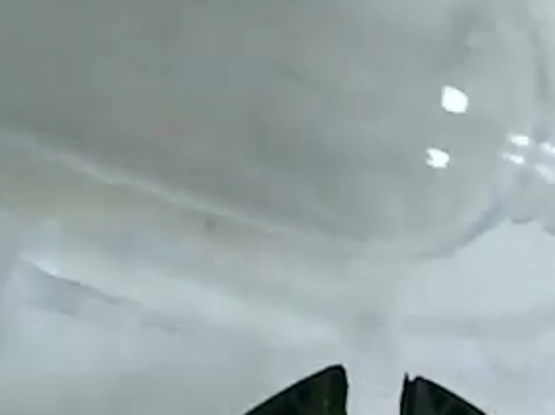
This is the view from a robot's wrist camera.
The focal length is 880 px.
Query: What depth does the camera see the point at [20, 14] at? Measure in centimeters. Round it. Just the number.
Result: 16
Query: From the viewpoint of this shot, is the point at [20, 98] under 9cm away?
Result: no
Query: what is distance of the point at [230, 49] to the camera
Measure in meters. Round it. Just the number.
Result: 0.16
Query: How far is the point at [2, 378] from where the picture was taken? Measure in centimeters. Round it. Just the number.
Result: 17
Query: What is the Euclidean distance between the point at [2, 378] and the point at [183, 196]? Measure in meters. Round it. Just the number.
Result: 0.05
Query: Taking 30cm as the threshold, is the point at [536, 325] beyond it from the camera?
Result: no
